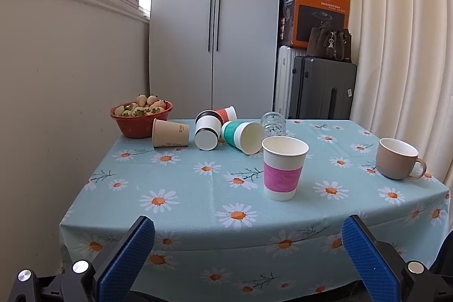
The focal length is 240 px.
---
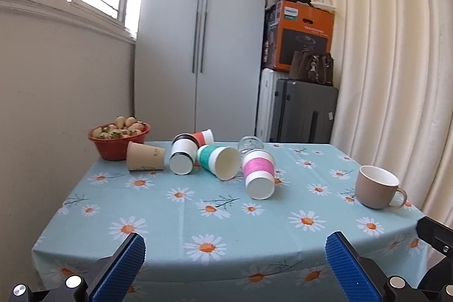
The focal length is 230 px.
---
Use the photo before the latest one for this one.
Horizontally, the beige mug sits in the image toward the right.
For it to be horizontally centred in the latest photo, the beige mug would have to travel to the left.
